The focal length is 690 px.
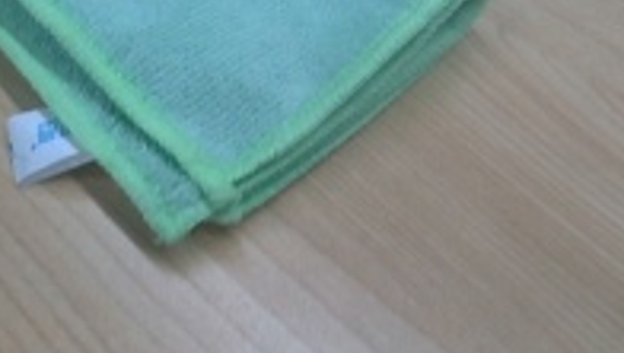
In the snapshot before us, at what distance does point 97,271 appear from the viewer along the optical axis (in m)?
0.172

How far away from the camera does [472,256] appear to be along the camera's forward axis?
0.183 meters

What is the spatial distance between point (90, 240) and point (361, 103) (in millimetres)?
82

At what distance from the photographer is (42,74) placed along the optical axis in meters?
0.188

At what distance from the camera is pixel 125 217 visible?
182 millimetres

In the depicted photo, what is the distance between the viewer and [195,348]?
0.534ft

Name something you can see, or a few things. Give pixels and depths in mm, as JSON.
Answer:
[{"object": "cloth", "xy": [221, 14], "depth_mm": 194}]

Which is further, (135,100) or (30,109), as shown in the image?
(30,109)

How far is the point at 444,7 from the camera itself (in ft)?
0.665

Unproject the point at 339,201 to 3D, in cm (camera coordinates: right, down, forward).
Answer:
(0.7, 0.7, 19.0)

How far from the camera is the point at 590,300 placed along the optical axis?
17.9 centimetres

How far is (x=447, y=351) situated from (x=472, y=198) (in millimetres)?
46

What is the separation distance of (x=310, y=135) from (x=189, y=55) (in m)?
0.039

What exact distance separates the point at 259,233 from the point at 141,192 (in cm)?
3.3

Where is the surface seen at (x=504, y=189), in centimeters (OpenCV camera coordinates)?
(5.3, 0.4, 19.7)

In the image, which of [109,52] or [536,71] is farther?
[536,71]

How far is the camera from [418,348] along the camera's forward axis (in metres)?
0.168
